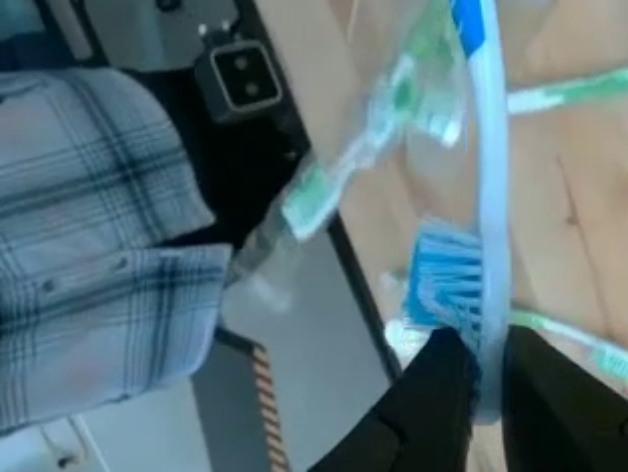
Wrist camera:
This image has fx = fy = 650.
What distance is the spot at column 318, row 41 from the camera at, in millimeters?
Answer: around 450 millimeters
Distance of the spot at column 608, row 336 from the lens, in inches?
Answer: around 14.3 inches
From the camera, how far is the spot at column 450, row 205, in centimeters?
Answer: around 41.6 centimeters
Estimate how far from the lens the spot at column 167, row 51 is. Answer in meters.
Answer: around 2.019 meters
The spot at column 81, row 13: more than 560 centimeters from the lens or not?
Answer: no
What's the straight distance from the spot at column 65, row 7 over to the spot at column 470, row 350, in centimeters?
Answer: around 245.6 centimeters
